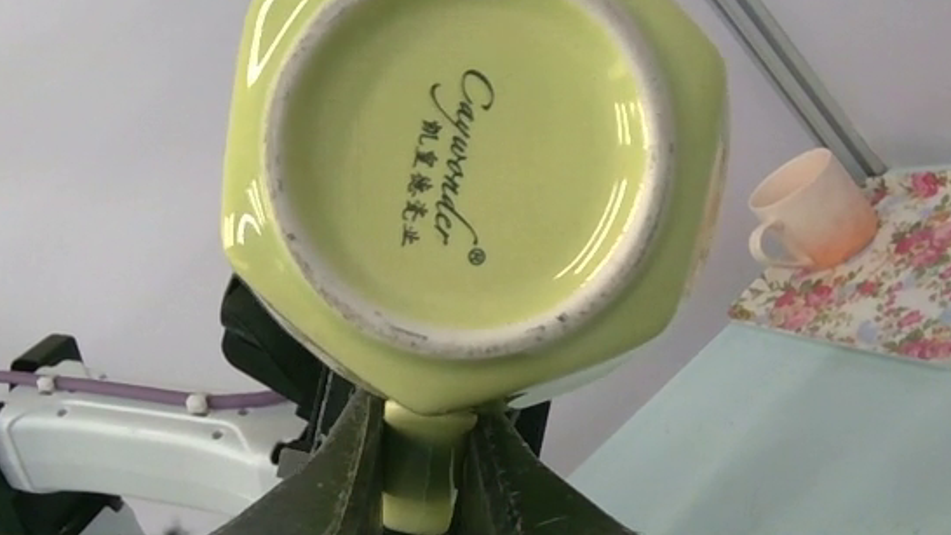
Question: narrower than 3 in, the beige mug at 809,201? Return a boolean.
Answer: false

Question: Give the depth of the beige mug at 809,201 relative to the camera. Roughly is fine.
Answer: 27 in

